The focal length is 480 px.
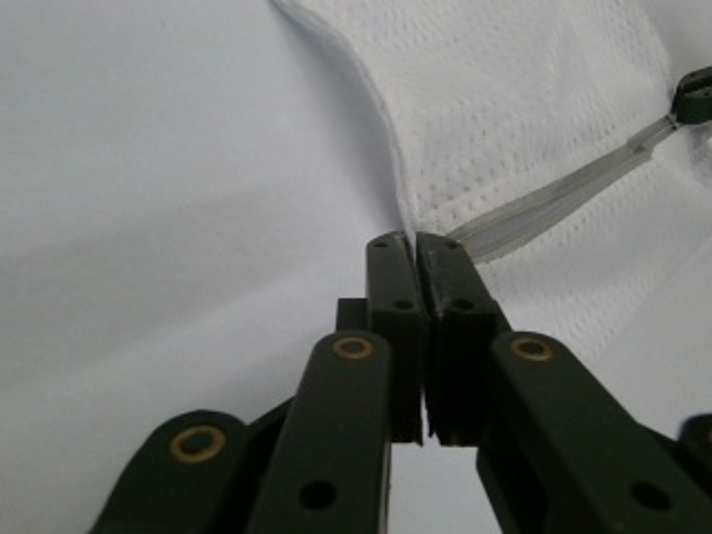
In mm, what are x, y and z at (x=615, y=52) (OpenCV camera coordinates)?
(165, -137, 302)

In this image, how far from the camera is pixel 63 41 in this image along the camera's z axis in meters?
0.137

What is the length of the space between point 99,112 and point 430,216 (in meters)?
0.113

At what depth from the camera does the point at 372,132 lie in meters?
0.183

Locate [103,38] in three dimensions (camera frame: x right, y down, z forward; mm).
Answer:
(-74, -67, 142)

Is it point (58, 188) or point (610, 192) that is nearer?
point (58, 188)

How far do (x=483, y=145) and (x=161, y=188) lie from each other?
0.432 ft

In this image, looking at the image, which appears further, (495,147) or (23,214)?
(495,147)

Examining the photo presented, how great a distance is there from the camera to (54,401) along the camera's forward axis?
0.116 meters

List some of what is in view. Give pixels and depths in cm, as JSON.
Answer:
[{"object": "zipper", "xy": [559, 194], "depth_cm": 22.9}]

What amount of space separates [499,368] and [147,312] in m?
0.098

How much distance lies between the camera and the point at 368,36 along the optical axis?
0.634 ft

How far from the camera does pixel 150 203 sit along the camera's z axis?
0.450 ft

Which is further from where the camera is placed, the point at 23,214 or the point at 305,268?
the point at 305,268

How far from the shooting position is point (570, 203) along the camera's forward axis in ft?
0.759

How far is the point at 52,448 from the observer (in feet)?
0.372

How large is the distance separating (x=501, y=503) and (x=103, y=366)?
10.0 centimetres

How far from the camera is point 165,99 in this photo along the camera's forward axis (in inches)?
5.78
